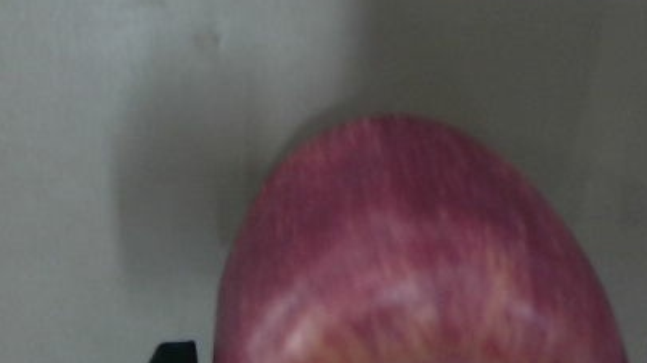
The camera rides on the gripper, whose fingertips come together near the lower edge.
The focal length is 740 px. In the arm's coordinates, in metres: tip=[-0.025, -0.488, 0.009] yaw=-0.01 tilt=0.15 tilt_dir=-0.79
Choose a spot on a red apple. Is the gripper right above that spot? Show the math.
Red apple: pixel (416, 322)
Spot straight below the gripper: (406, 310)
Gap right in the image ≈ -0.007 m
Gap up in the image ≈ 0.033 m
Image right, in the arm's axes = (cos(yaw), sin(yaw)) = (cos(-0.01), sin(-0.01)) = (1.000, -0.010)
Image up, in the arm's axes = (-sin(yaw), cos(yaw)) = (0.010, 1.000)
Move = gap right × image right + gap up × image up = -0.007 × (1.000, -0.010) + 0.033 × (0.010, 1.000) = (-0.007, 0.033) m
New position = tip + move = (-0.025, -0.488) + (-0.007, 0.033) = (-0.032, -0.455) m
Distance to move = √((-0.007)² + 0.033²) = 0.034 m
Lined up (within 0.02 m)? 0.034 ≥ 0.02, so no
